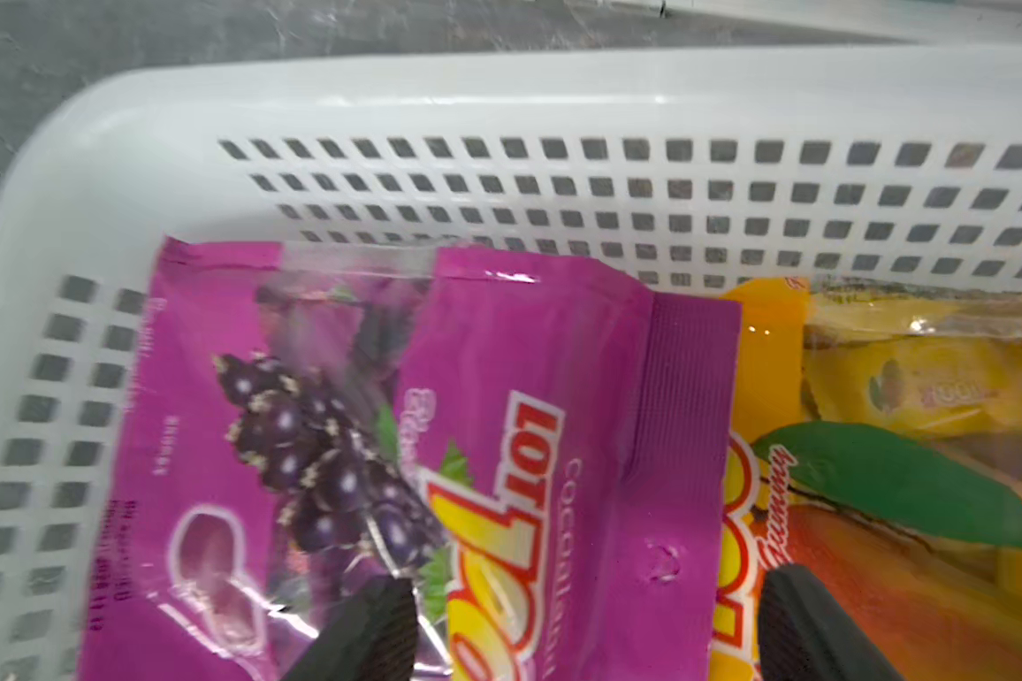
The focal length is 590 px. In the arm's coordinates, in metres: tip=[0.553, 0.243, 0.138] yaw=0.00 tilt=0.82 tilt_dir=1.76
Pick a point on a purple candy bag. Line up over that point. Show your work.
Purple candy bag: pixel (383, 439)
Going straight down, the gripper lands at: (657, 561)
Error right in the picture ≈ -0.064 m
Error up in the picture ≈ 0.031 m
Picture right, in the arm's axes = (cos(yaw), sin(yaw)) = (cos(0.00), sin(0.00)) = (1.000, 0.000)
Picture up, in the arm's axes = (-sin(yaw), cos(yaw)) = (0.000, 1.000)
Move = error right · picture right + error up · picture up = -0.064 · (1.000, 0.000) + 0.031 · (0.000, 1.000) = (-0.064, 0.031) m
Goal = tip + move = (0.553, 0.243) + (-0.064, 0.031) = (0.489, 0.274) m
Length of the move = √((-0.064)² + 0.031²) = 0.071 m
Lined up to begin with (within 0.02 m)? 0.071 ≥ 0.02, so no
